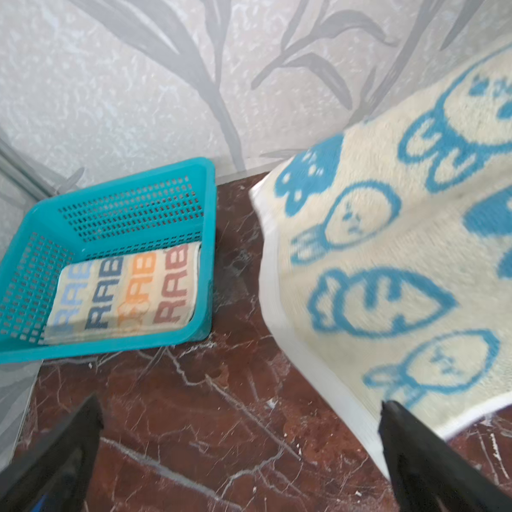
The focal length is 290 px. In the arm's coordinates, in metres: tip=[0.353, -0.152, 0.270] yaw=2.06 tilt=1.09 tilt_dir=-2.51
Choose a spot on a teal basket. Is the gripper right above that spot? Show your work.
Teal basket: pixel (152, 210)
Going straight down, the gripper lands at: (303, 453)
Error right in the picture: about -0.205 m
Error up in the picture: about 0.330 m
Picture right, in the arm's axes = (cos(yaw), sin(yaw)) = (cos(2.06), sin(2.06)) = (-0.470, 0.883)
Picture up, in the arm's axes = (-sin(yaw), cos(yaw)) = (-0.883, -0.470)
Move = error right * picture right + error up * picture up = -0.205 * (-0.470, 0.883) + 0.330 * (-0.883, -0.470) = (-0.195, -0.336) m
New position = tip + move = (0.353, -0.152) + (-0.195, -0.336) = (0.158, -0.488) m
Distance to move = sqrt((-0.195)^2 + (-0.336)^2) = 0.388 m
Lined up (within 0.02 m)? 0.388 >= 0.02, so no
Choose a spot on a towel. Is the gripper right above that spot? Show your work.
Towel: pixel (124, 295)
Going straight down, the gripper lands at: (303, 453)
Error right in the picture: about -0.235 m
Error up in the picture: about 0.189 m
Picture right, in the arm's axes = (cos(yaw), sin(yaw)) = (cos(2.06), sin(2.06)) = (-0.470, 0.883)
Picture up, in the arm's axes = (-sin(yaw), cos(yaw)) = (-0.883, -0.470)
Move = error right * picture right + error up * picture up = -0.235 * (-0.470, 0.883) + 0.189 * (-0.883, -0.470) = (-0.056, -0.296) m
New position = tip + move = (0.353, -0.152) + (-0.056, -0.296) = (0.297, -0.448) m
Distance to move = sqrt((-0.056)^2 + (-0.296)^2) = 0.301 m
Lined up (within 0.02 m)? 0.301 >= 0.02, so no
